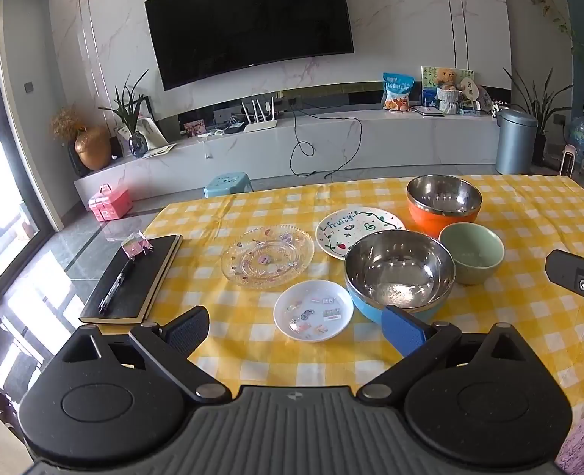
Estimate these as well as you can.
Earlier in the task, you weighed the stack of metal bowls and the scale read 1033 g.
Q: For this image, determine the depth of the yellow checked tablecloth near (520, 298).
A: The yellow checked tablecloth near (520, 298) sits 28.3 centimeters from the camera.
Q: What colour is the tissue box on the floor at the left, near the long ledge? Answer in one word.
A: Pink
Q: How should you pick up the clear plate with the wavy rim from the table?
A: Grip it gently by its rim and keep it level, since it may be fragile.
Q: how much further back is the notebook near (135, 278) compared to the small white plate near (313, 310)
A: Behind the small white plate near (313, 310), at a greater camera distance, sits the notebook near (135, 278), by 7.6 centimeters.
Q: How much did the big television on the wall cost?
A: I can't tell from the photo.
Q: Can you tell how far pixel (192, 11) is from the camera?
A: Along the camera's viewing axis, pixel (192, 11) is 120.8 centimeters out.
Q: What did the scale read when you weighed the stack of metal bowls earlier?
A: 1033 g
